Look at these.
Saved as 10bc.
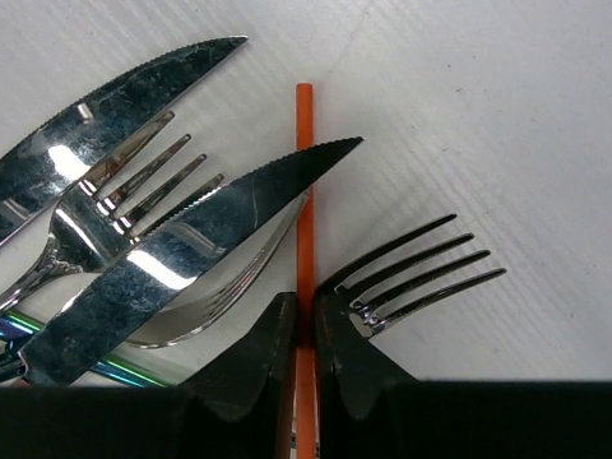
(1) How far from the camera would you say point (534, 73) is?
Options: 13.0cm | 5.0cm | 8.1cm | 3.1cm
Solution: 13.0cm
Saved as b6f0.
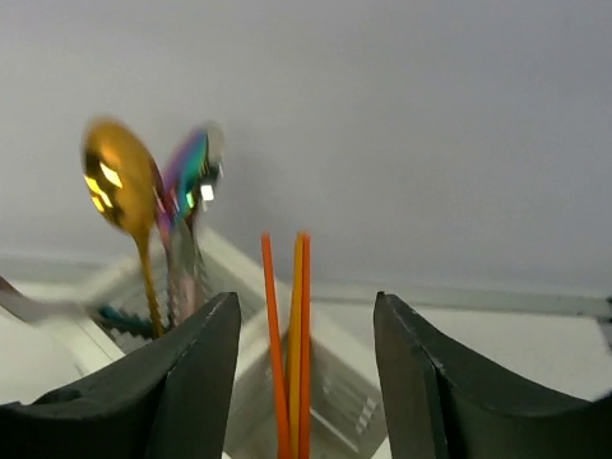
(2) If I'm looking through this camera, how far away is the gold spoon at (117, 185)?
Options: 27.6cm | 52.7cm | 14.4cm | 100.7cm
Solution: 27.6cm
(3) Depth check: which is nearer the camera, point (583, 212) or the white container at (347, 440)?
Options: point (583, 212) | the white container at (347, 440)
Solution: the white container at (347, 440)
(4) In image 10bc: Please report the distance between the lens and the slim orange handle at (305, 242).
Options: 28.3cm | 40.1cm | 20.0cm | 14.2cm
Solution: 14.2cm
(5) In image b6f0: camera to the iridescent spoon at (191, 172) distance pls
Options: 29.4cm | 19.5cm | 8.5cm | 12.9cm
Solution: 29.4cm
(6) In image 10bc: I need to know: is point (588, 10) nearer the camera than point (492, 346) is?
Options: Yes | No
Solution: Yes
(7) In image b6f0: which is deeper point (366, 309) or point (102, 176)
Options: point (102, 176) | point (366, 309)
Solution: point (366, 309)
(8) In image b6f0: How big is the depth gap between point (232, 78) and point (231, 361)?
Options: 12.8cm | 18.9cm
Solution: 18.9cm
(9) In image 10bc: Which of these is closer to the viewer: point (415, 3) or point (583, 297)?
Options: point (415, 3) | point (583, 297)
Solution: point (415, 3)
